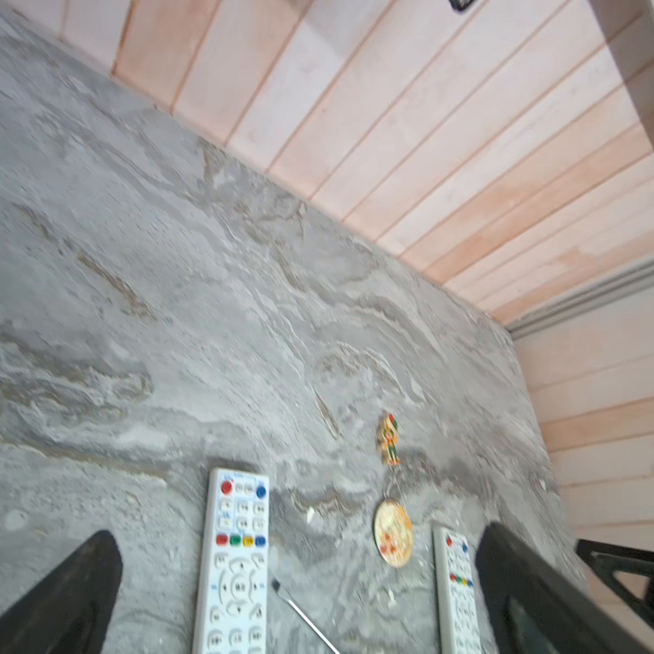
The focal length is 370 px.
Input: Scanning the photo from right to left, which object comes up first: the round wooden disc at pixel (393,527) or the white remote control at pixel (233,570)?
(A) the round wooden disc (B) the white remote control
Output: A
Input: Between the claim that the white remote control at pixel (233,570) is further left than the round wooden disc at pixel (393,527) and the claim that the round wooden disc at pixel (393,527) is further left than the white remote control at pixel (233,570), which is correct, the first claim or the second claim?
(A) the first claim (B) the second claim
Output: A
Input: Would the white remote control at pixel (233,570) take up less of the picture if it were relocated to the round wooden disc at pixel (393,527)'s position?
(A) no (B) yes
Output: B
